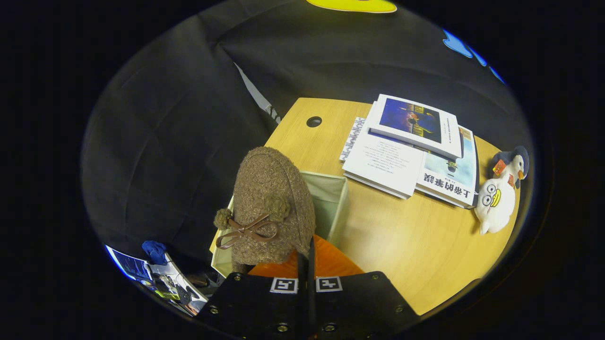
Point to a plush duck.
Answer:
(496, 200)

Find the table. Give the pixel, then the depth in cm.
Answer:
(416,250), 23.3 cm

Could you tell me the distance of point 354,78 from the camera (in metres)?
0.413

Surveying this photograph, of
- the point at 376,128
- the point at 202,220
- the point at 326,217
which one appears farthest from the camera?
the point at 202,220

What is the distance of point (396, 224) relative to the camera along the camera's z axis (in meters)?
0.287

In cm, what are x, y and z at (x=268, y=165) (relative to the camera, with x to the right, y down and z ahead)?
(-3.4, -0.6, 13.4)

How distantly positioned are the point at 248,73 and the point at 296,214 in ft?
2.528

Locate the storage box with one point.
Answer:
(336, 200)

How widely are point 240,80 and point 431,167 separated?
82.0 centimetres

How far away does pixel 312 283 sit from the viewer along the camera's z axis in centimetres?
6.3

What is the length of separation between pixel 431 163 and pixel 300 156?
36.5 cm

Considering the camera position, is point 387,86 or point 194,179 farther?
point 194,179

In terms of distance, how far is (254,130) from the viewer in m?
0.812

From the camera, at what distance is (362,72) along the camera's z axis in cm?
37.2

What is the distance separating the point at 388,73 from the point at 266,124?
0.738 meters

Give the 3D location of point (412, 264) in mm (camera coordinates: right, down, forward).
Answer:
(244, 244, 217)

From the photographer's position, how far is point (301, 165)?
447mm

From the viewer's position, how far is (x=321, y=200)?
35.7 cm

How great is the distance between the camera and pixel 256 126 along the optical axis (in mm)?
809

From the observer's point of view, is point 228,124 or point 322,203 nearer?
point 322,203
